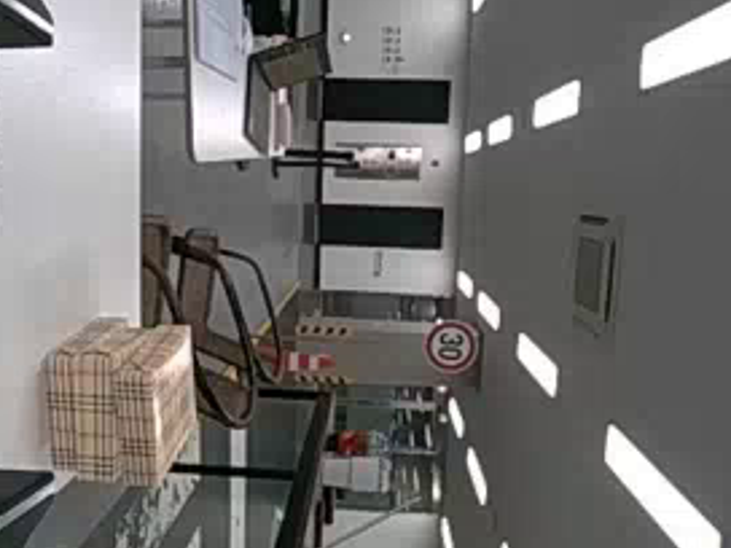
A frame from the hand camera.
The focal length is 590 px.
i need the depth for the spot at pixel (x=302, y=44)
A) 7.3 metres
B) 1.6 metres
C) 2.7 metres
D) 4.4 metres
B
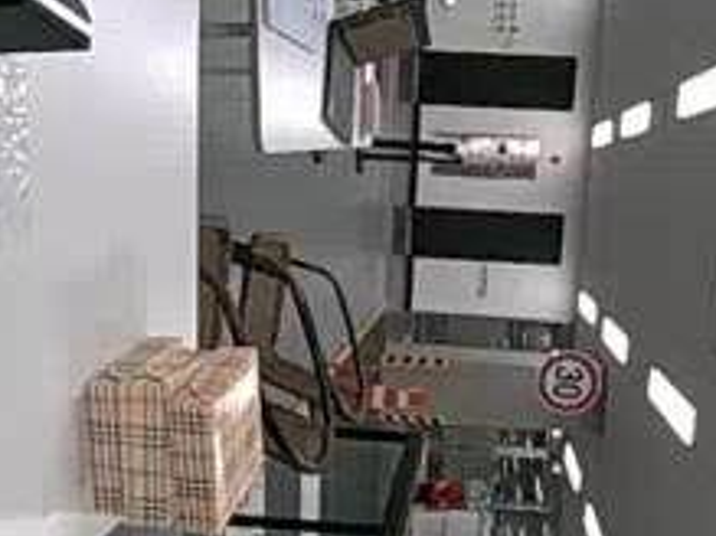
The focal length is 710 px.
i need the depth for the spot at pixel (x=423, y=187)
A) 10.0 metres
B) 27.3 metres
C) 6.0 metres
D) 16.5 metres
A
